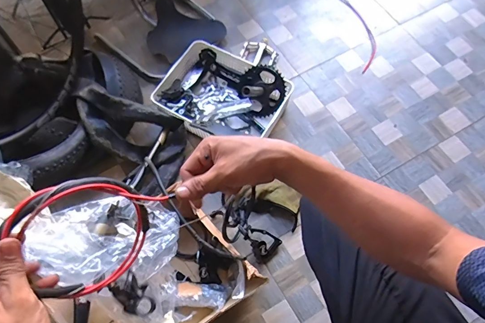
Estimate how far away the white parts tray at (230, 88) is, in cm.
96.7
